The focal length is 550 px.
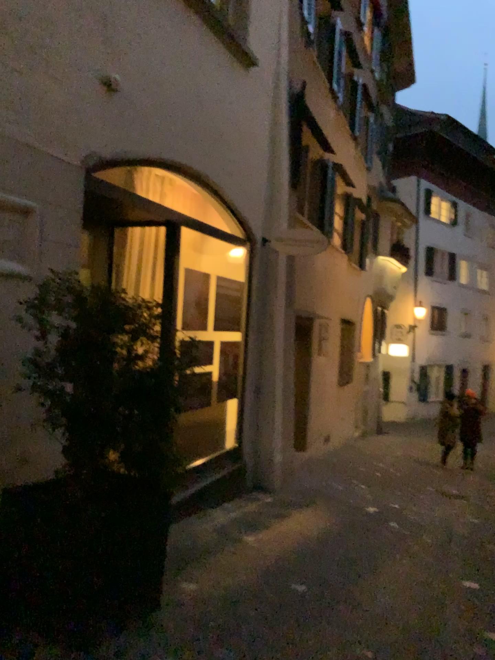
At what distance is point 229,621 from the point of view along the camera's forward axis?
2781 mm

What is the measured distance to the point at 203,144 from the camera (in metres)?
4.55

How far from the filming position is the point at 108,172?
346 centimetres

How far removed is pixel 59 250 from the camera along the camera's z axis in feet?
10.0

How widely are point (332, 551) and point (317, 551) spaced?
0.14 meters

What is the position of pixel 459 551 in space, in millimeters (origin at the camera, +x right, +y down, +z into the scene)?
(1763, 1900, 4566)

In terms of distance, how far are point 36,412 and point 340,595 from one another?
2.08m

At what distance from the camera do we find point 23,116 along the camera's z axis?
9.08 feet

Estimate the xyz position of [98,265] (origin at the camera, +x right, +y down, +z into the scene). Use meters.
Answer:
(-1.19, -0.46, 4.42)

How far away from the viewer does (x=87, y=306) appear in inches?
97.1

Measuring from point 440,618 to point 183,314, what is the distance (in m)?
2.86

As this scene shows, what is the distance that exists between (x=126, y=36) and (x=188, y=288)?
198cm

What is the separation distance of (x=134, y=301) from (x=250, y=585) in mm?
1820

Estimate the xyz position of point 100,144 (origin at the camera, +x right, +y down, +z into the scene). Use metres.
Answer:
(-0.88, -1.08, 3.33)

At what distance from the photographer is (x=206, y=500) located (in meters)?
4.94

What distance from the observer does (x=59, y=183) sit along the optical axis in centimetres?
302

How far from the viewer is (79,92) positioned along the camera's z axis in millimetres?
3137
